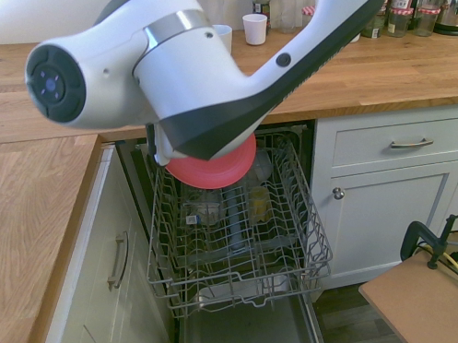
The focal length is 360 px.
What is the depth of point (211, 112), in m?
0.338
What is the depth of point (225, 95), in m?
0.344
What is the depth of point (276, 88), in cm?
34.6
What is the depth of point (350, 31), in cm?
33.6
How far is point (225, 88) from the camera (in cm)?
34.6
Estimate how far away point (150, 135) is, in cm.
49.0
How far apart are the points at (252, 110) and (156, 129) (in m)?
0.211
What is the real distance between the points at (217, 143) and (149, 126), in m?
0.184
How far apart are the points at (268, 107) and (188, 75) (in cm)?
8.1
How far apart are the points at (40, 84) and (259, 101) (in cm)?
20.1
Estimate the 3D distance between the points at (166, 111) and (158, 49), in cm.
5.7
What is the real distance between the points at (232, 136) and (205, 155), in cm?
3.4
